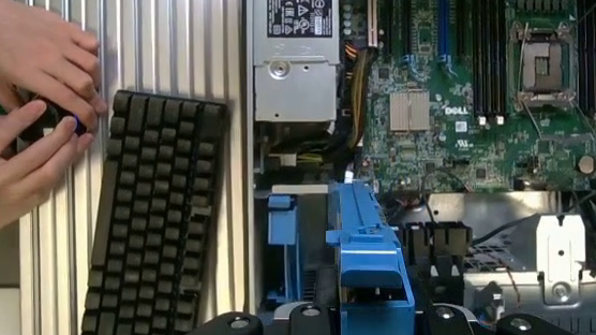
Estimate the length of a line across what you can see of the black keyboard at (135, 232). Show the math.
True size ≈ 12.1 cm
Edge pixels: (97, 227), (207, 243)
Size in the image = √((207 − 97)² + (243 − 227)²) = 111 px
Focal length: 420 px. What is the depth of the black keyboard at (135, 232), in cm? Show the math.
Depth = focal length × true size ÷ size in the image = 420 × 12.1 ÷ 111 = 45.8 cm
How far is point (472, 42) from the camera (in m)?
0.482
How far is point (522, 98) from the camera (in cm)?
48.3
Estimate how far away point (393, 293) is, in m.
0.106
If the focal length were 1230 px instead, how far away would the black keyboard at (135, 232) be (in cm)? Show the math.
Depth = focal length × true size ÷ size in the image = 1230 × 12.1 ÷ 111 = 134.1 cm
